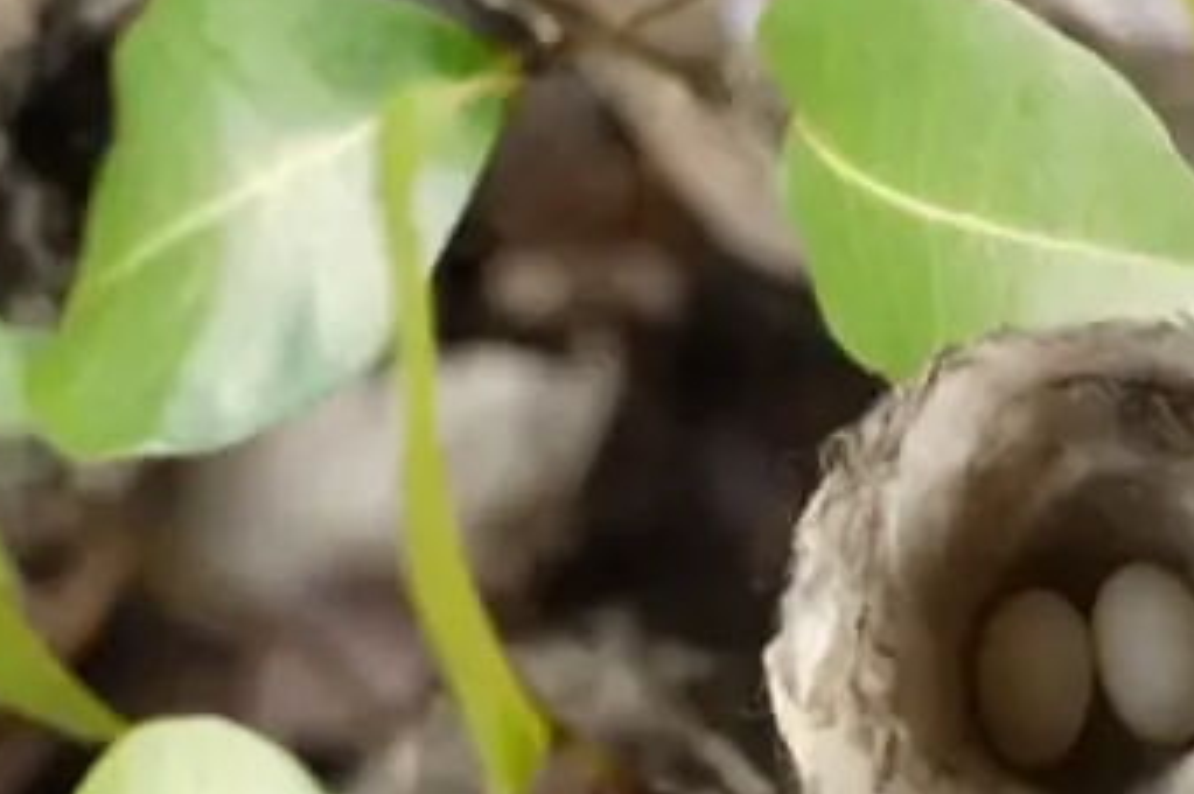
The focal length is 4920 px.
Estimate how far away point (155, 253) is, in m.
0.337
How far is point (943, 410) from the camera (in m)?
0.281
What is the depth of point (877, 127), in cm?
30.6
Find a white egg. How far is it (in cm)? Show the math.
Pixel: (1153, 655)
Edge pixels: (1132, 564), (1178, 743)
Apparent size = sqrt((1178 - 1132)^2 + (743 - 564)^2) = 185 px
Physical size ≈ 1.1 cm
Distance = focal length * physical size / apparent size = 4920 * 1.1 / 185 = 29.3 cm
